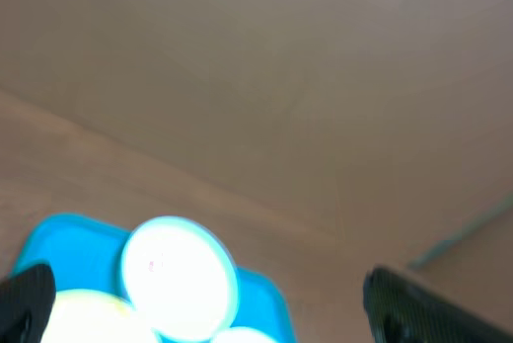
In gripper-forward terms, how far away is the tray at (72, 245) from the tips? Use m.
Roughly 0.265 meters.
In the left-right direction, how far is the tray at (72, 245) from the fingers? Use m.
0.184 meters to the left or so.
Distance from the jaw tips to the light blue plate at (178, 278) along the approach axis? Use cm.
That'd be 27.7 centimeters.
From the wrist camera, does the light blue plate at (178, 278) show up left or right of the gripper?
Looks like left.
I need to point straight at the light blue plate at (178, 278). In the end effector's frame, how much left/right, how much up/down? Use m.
Shift 0.047 meters to the left and 0.281 meters down.
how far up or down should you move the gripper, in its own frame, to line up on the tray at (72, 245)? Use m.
The gripper's vertical error to the tray at (72, 245), expressed in its own frame, is 0.210 meters down.
